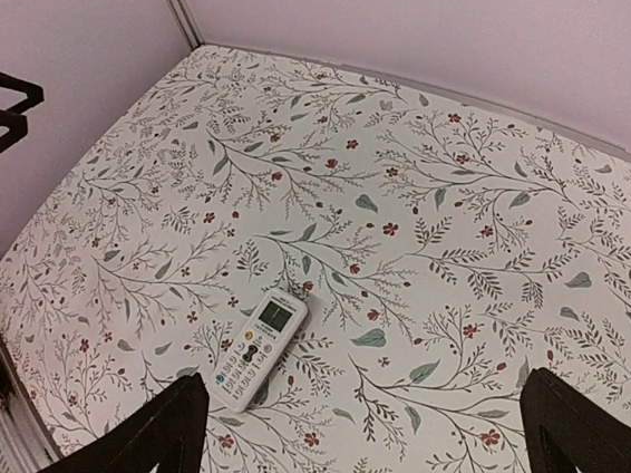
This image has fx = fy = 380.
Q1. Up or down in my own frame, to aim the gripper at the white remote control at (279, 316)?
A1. down

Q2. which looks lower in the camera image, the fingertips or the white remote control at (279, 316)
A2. the fingertips

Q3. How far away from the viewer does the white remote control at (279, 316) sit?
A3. roughly 35.8 centimeters

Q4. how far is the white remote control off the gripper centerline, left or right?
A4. 7.8 centimeters to the left

